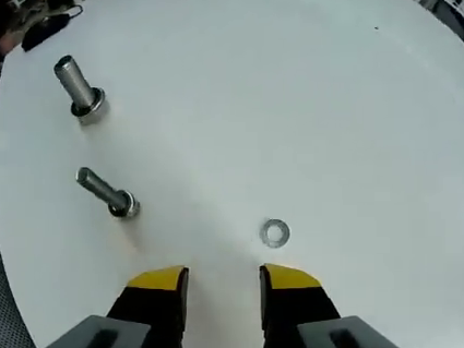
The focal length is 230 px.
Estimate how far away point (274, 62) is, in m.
0.223
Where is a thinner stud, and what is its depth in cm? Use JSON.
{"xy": [108, 193], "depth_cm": 12.2}
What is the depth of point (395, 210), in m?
0.147
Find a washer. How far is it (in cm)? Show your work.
Position in the image: (275, 231)
Edge pixels: (274, 219), (274, 248)
Apparent span = 248 - 219 = 29 px
True span: about 2.0 cm
Distance = focal length * true span / apparent span = 230 * 2.0 / 29 = 15.9 cm
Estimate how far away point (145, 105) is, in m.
0.202
